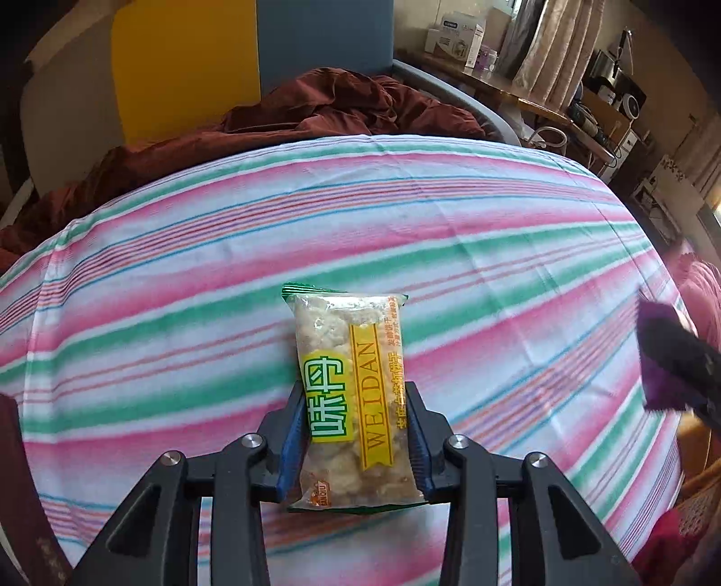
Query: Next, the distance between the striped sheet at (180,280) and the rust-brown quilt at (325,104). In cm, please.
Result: 32.6 centimeters
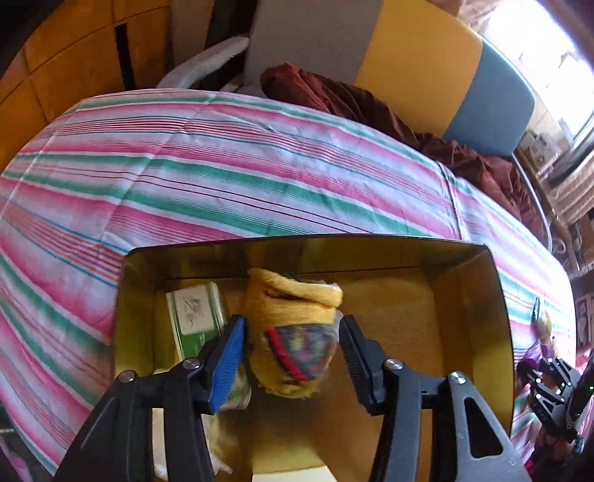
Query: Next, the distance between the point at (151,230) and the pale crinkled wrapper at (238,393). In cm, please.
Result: 14.1 centimeters
